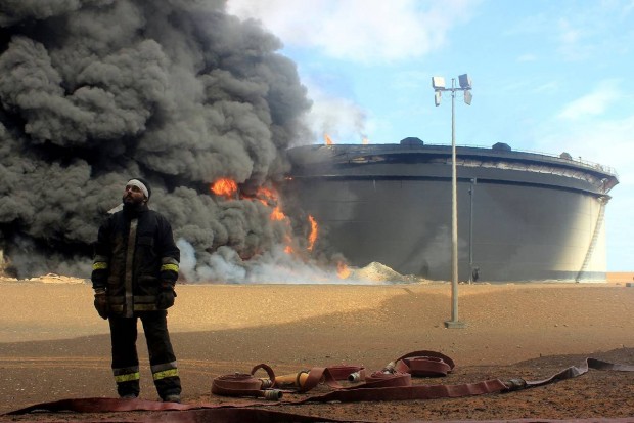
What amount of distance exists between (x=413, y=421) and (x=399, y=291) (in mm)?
15854

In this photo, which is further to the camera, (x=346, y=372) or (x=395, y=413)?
(x=346, y=372)

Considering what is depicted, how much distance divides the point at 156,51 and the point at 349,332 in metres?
18.7

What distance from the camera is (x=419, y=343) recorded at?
1314cm

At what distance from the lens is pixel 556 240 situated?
37.9 metres

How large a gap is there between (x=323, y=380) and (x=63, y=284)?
1593cm

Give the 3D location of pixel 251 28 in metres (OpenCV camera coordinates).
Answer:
(-3.48, -9.66, 34.62)

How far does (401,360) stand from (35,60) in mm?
24880

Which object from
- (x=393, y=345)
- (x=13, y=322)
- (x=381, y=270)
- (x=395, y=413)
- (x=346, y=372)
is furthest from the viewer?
(x=381, y=270)

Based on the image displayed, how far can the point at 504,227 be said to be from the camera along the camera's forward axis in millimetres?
36094

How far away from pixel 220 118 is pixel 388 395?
93.4 ft

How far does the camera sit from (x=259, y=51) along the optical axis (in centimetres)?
3481

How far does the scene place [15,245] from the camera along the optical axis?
2825cm

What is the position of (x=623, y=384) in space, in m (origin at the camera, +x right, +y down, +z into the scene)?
(2.66, 1.50, 5.69)

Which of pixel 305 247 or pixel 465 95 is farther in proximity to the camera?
pixel 305 247

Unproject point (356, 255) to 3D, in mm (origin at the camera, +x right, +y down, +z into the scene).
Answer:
(2127, 2376, 35438)

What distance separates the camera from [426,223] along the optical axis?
3531cm

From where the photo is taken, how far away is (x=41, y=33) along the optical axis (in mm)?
29031

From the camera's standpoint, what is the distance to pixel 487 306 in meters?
18.4

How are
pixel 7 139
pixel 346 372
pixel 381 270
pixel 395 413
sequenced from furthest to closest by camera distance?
pixel 381 270, pixel 7 139, pixel 346 372, pixel 395 413

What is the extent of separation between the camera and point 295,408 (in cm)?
499

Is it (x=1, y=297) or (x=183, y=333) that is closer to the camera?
(x=183, y=333)

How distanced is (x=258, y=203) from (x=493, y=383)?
1125 inches
